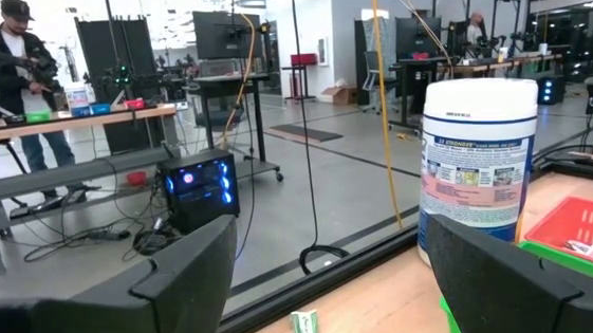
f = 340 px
If you measured straight from the spot at (158, 85) to the spot at (234, 18) with a ruler, what would you get in metres? Answer in JSON.
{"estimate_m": 0.71}
Depth reading at the spot at (4, 288) in metres? Answer in JSON.
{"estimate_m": 1.67}
Who's farther from the camera here, the spot at (402, 317) or the spot at (314, 144)? Answer in JSON.
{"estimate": "spot at (314, 144)"}
Check: the spot at (8, 313) nearer than 0.07 m to camera? Answer in JSON.
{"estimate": true}
Which of the spot at (585, 1) and the spot at (234, 18) is at the greater distance from the camera? Answer in JSON.
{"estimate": "spot at (585, 1)"}
